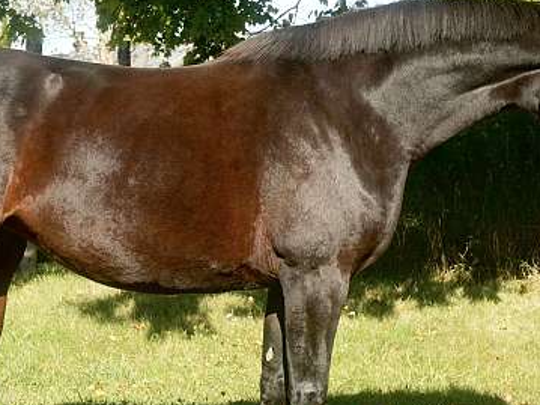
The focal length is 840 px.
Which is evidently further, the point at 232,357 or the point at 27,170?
the point at 232,357

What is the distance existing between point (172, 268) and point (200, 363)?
10.7ft

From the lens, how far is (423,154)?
429cm

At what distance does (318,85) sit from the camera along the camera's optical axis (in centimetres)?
416

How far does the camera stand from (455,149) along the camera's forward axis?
37.5ft

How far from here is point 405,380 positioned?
21.9 ft

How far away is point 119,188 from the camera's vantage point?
394 cm

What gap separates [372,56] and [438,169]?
289 inches

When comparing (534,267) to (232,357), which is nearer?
(232,357)

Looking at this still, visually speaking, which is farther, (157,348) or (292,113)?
(157,348)

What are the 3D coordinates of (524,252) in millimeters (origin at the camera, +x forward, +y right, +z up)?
(10437, 3156, -620)

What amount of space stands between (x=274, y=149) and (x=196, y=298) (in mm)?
5686

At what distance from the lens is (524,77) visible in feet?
14.1

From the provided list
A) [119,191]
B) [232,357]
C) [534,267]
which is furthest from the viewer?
[534,267]

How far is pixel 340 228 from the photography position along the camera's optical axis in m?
3.95

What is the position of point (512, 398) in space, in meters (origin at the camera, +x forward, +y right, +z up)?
(6.33, 1.84, -1.49)

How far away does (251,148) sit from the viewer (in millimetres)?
4014

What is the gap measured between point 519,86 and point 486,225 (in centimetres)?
658

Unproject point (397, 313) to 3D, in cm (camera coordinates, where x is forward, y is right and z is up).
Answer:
(887, 136, -119)

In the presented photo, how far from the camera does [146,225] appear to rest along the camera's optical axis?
12.9 ft

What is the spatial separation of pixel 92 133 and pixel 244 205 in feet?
2.62

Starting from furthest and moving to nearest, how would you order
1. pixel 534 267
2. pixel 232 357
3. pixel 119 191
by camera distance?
pixel 534 267 → pixel 232 357 → pixel 119 191

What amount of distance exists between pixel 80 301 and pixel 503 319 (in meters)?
4.70
